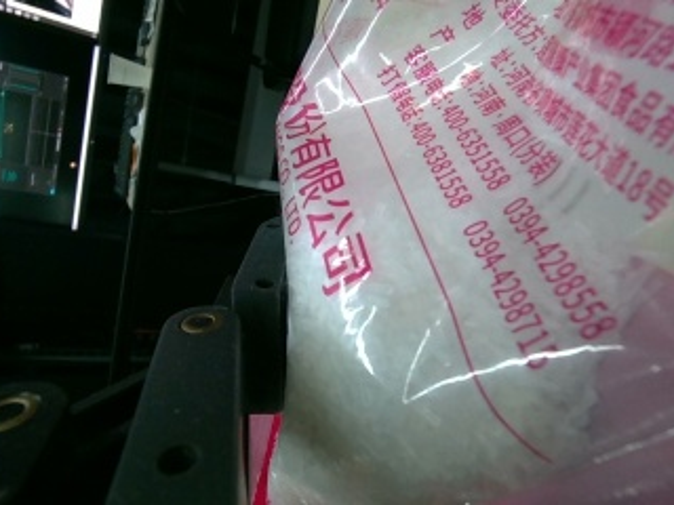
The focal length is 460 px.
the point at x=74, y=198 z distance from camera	1598 mm
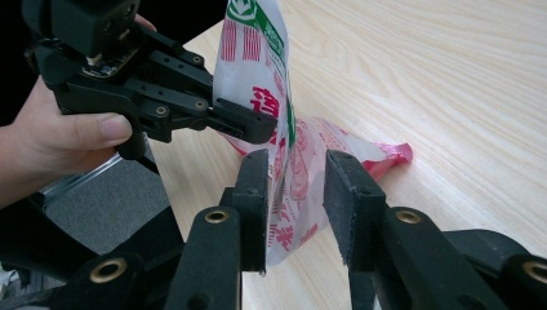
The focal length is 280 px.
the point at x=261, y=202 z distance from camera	75 mm
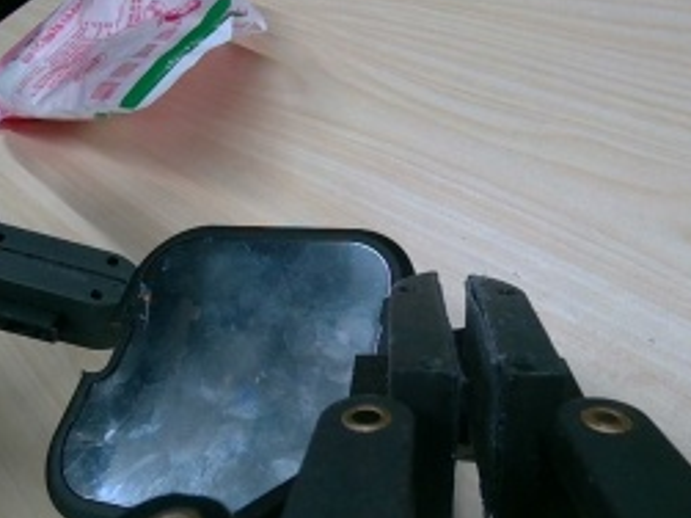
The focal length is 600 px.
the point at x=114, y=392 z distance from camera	120 mm
